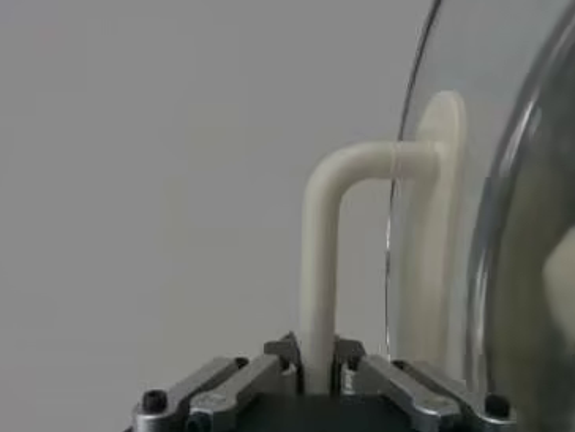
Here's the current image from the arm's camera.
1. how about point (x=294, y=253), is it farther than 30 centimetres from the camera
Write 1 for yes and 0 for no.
1
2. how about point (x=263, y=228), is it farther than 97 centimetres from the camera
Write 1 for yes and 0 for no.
0
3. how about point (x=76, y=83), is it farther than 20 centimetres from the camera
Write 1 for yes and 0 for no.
1
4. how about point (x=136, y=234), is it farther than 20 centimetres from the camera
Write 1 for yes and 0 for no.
1
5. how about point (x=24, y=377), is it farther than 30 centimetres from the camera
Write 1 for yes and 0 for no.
1
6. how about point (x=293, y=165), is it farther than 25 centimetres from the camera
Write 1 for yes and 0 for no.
1
